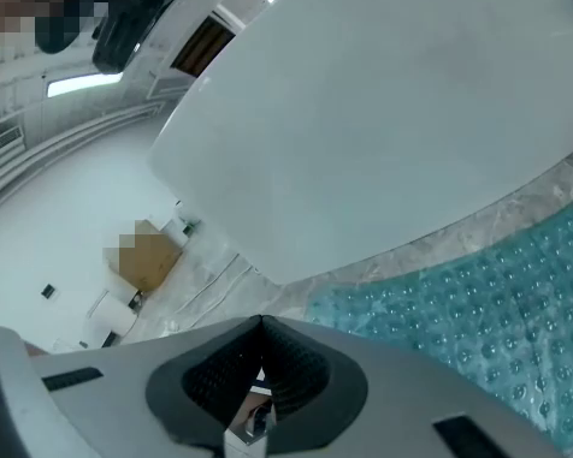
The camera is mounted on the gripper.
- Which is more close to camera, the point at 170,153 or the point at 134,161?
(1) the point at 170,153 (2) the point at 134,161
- (1) the point at 170,153
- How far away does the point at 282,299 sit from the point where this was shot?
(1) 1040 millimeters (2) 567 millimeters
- (2) 567 millimeters
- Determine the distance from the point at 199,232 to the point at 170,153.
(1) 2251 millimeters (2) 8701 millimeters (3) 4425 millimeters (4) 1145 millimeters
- (1) 2251 millimeters
